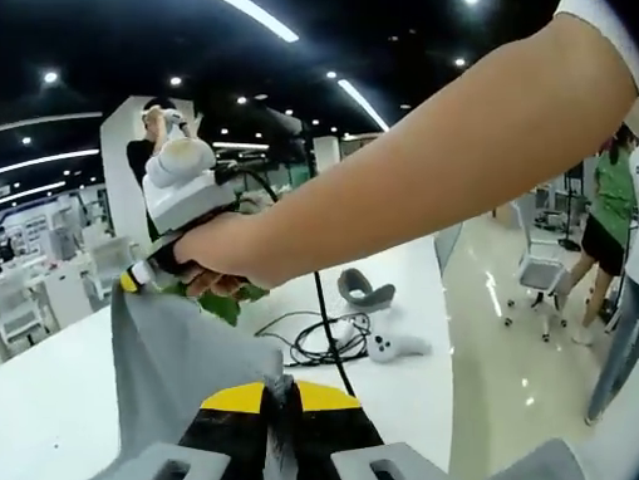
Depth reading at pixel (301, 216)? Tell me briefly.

16.2cm, roughly.

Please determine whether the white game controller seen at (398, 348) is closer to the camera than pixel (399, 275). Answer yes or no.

Yes

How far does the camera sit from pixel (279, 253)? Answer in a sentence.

Its depth is about 17.5cm.

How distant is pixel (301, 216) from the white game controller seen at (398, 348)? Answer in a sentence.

It's about 43.2cm.

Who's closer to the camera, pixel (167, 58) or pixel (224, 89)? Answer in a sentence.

Pixel (167, 58) is closer to the camera.

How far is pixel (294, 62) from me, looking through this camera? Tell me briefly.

Around 323.4cm.

